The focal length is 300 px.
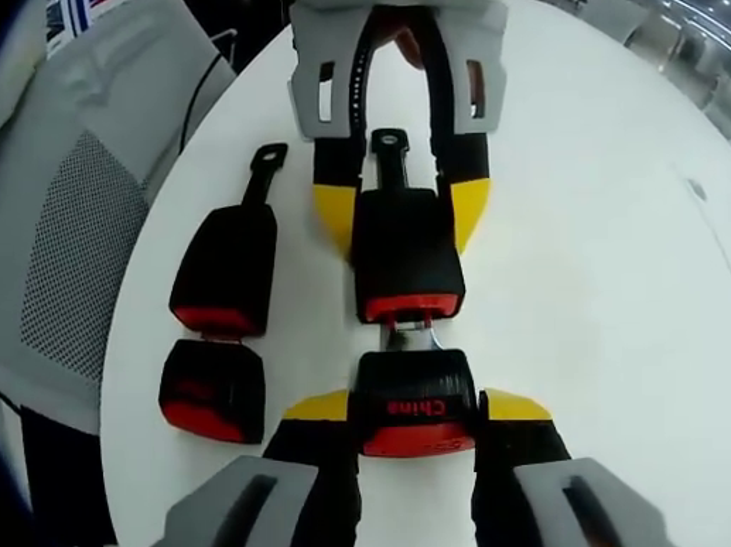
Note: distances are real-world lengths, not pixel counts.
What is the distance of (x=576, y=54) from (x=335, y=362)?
2.044ft

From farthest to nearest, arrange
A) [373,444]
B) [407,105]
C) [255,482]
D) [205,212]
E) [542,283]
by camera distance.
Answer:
1. [407,105]
2. [205,212]
3. [542,283]
4. [373,444]
5. [255,482]

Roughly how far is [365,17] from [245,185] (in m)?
0.158

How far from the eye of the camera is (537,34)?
14.66 inches

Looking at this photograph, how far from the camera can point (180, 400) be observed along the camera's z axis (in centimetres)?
10.9

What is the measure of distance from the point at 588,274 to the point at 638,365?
0.075 m

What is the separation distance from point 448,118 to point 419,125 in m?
0.123

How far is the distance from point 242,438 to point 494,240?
0.591 feet

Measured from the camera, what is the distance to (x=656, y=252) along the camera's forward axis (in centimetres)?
16.2

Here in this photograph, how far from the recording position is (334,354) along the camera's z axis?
5.92 inches

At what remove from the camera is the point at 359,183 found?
0.138 meters

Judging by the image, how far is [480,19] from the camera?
3.34 inches

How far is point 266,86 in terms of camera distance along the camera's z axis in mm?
289

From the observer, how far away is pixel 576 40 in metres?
0.375

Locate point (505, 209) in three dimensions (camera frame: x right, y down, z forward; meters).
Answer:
(0.096, -0.044, 0.188)

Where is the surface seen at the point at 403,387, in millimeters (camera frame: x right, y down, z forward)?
(15, 47, 115)

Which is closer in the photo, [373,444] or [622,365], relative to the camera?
[373,444]

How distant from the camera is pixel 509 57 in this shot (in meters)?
0.305

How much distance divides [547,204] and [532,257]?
2.08 inches

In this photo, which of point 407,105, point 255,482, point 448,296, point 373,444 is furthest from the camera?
point 407,105

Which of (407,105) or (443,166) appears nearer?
(443,166)

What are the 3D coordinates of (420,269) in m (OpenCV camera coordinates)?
(0.025, -0.002, 0.136)

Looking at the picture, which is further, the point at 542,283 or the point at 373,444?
the point at 542,283
